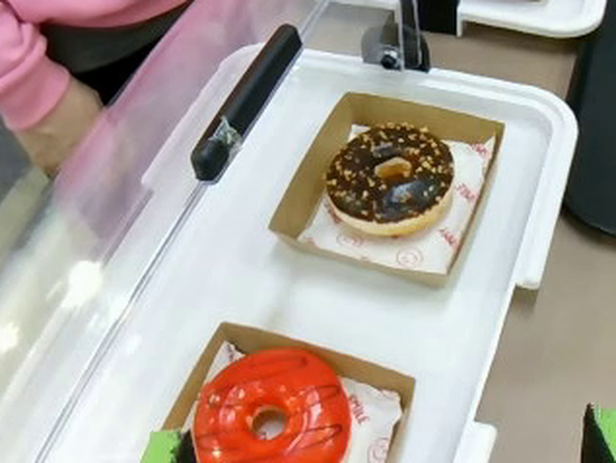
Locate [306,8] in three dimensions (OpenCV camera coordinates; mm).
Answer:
(-2, -128, 389)

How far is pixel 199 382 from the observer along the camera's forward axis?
432mm

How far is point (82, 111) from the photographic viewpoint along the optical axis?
2.119 feet

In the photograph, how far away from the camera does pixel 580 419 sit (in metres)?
0.395

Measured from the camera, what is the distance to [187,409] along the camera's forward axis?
42.0 centimetres

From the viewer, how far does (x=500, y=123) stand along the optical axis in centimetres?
50.6

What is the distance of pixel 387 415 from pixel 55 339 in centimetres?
20.6

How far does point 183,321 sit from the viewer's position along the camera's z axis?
18.90 inches

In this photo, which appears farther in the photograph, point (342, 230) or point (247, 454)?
point (342, 230)

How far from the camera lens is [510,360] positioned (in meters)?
0.428

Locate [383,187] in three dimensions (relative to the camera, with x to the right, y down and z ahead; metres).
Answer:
(0.054, -0.031, 0.495)

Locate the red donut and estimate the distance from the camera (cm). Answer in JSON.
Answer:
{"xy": [271, 425], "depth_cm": 40.0}

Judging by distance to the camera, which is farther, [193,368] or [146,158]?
[193,368]

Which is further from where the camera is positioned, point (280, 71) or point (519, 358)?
point (519, 358)

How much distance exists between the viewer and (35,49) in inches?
22.82

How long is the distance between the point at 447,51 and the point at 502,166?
151 millimetres

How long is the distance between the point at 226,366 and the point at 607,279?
0.263 meters

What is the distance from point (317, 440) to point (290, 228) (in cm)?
16.4
